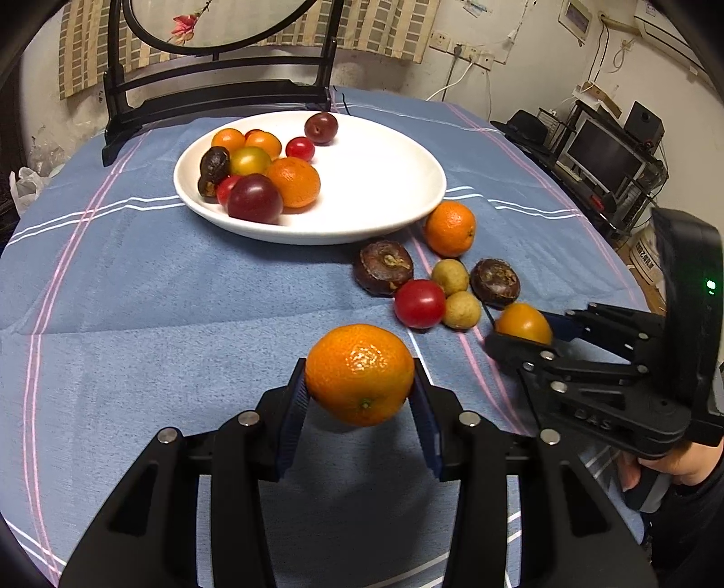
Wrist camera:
Towing the red tomato at pixel (418, 305) and the smooth yellow-orange fruit at pixel (360, 368) away from the lens together, is the smooth yellow-orange fruit at pixel (360, 368) the trailing one? Format: JSON
=> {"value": "yes"}
Comparing closeness to the camera, which of these claims is accurate: the smooth yellow-orange fruit at pixel (360, 368) is nearer or the red tomato at pixel (418, 305) is nearer? Format: JSON
=> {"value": "the smooth yellow-orange fruit is nearer"}
